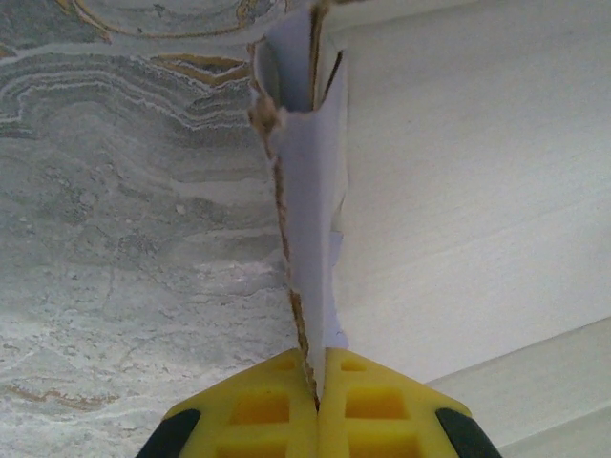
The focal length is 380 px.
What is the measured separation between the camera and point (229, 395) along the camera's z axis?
6.8 cm

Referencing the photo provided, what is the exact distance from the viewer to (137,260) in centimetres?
11.1

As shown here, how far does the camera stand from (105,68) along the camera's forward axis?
0.09m

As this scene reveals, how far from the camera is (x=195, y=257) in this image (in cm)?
11.4

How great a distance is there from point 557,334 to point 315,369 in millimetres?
137

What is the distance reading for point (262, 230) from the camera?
0.376ft

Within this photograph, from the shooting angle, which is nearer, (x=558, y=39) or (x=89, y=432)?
(x=558, y=39)

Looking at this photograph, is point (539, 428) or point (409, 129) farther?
point (539, 428)

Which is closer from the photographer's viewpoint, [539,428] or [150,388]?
[150,388]

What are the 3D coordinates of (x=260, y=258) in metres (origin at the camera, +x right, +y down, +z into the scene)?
(-0.016, 0.009, 0.118)

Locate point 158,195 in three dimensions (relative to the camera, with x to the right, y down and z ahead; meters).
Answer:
(-0.043, -0.010, 0.104)

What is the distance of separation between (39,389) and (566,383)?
0.712ft

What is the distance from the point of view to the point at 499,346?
0.518 ft

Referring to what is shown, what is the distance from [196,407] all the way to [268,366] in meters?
0.02

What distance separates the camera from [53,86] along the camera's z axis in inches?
3.53

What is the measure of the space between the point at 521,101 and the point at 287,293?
9.6cm

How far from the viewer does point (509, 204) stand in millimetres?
130
